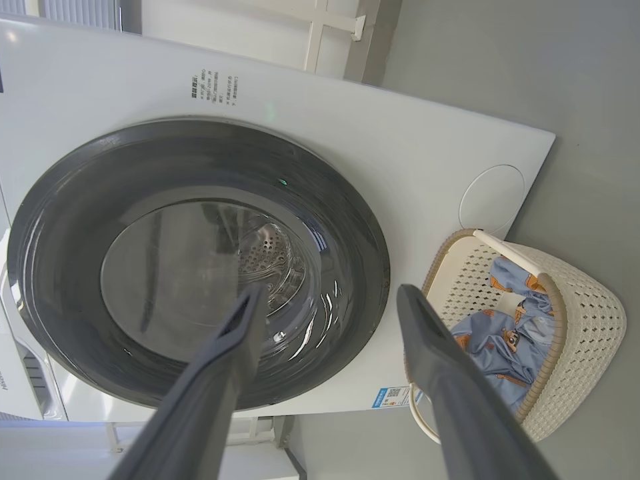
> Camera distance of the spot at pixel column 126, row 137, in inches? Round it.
~12 in
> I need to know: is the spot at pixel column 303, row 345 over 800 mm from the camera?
No
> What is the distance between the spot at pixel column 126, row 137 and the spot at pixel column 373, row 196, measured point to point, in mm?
~281 mm
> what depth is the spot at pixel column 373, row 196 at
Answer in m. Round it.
~0.43 m
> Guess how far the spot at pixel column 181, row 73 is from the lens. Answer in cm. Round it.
~32 cm
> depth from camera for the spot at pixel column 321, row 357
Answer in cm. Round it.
~51 cm
